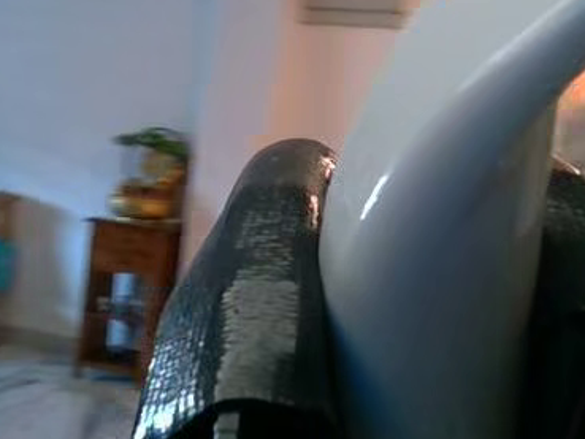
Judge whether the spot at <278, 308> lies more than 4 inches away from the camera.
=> No.
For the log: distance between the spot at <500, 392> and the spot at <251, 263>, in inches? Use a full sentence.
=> The real-world distance between the spot at <500, 392> and the spot at <251, 263> is approximately 1.1 inches.
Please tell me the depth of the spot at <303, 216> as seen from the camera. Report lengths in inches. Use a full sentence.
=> The camera depth at the spot at <303, 216> is 2.6 inches.
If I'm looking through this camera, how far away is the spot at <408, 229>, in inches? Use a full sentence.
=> The photo places the spot at <408, 229> at a depth of 2.2 inches.
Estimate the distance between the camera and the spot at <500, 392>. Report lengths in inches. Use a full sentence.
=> The spot at <500, 392> sits 2.5 inches from the camera.
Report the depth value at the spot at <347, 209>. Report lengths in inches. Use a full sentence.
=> The depth of the spot at <347, 209> is 2.3 inches.
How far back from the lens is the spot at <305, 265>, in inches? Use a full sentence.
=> The photo places the spot at <305, 265> at a depth of 2.4 inches.
